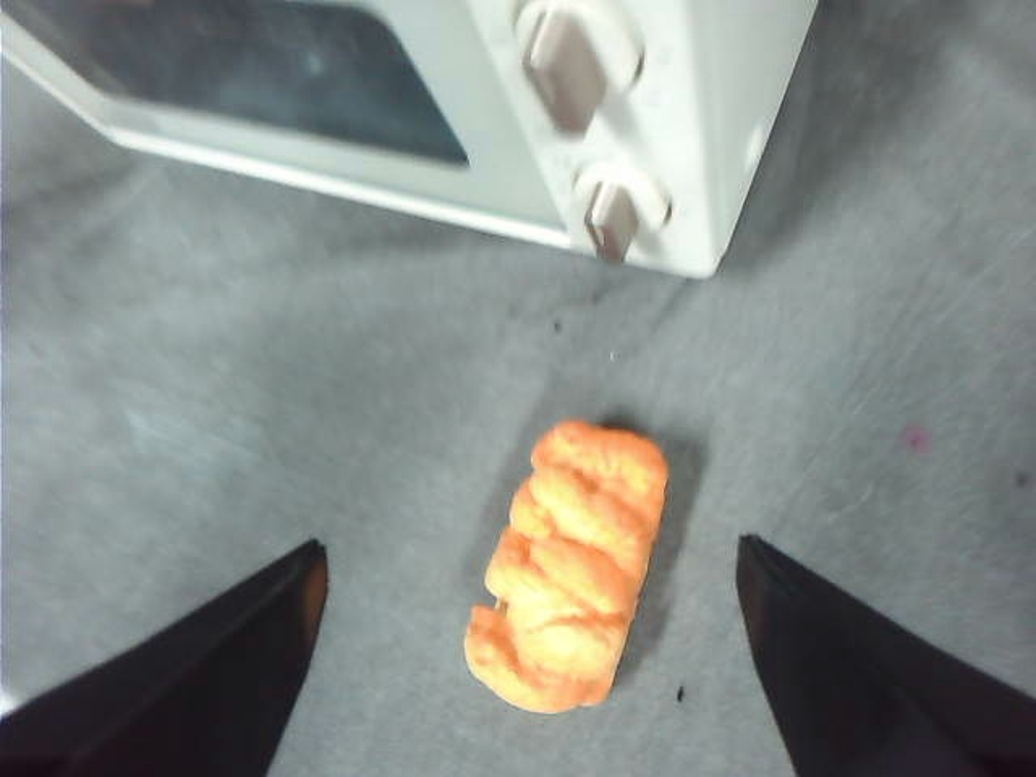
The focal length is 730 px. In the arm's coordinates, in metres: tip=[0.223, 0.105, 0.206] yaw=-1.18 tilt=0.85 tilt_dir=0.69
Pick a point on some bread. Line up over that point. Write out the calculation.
Bread: pixel (567, 570)
Where the gripper would land: (679, 652)
Offset right in the picture ≈ -0.033 m
Offset up in the picture ≈ 0.025 m
Picture right, in the arm's axes = (cos(yaw), sin(yaw)) = (cos(-1.18), sin(-1.18)) = (0.381, -0.925)
Picture up, in the arm's axes = (-sin(yaw), cos(yaw)) = (0.925, 0.381)
Move = offset right × picture right + offset up × picture up = -0.033 × (0.381, -0.925) + 0.025 × (0.925, 0.381) = (0.011, 0.040) m
Goal = tip + move = (0.223, 0.105) + (0.011, 0.040) = (0.234, 0.145) m
Length of the move = √(0.011² + 0.040²) = 0.041 m
Lined up to begin with (within 0.02 m)? 0.041 ≥ 0.02, so no
